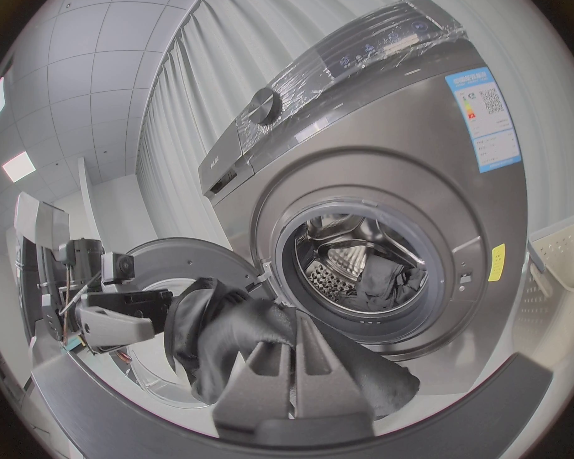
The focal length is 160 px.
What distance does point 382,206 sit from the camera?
0.193m

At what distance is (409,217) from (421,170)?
6.1 centimetres

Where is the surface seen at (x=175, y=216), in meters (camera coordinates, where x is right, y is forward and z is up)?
(-1.580, 2.024, 0.176)

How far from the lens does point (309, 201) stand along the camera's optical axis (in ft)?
0.857

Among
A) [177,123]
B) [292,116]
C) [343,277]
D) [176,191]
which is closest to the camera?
[292,116]

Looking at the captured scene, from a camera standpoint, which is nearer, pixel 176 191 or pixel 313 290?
pixel 313 290

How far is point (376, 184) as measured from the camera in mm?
190

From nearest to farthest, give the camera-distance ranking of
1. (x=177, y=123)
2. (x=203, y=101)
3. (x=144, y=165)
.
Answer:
1. (x=203, y=101)
2. (x=177, y=123)
3. (x=144, y=165)

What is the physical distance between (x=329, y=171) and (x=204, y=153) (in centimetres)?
125.7

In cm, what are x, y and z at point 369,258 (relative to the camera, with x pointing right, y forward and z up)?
(24.9, 45.5, -8.7)

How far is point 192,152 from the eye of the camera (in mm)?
1235

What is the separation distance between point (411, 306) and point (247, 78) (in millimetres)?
1243

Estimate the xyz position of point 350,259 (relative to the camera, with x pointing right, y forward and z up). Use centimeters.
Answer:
(23.6, 58.2, -11.2)

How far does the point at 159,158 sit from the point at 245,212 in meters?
2.470

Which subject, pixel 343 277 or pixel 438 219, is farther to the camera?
pixel 343 277

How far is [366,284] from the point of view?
0.406 m

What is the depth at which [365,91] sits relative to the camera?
0.458ft

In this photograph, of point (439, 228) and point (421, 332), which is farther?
point (421, 332)

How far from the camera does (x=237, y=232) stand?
401 millimetres

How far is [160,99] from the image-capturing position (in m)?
1.368

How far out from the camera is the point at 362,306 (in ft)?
1.316

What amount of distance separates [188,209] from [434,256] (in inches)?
77.52

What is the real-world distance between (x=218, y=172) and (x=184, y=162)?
1.445 meters
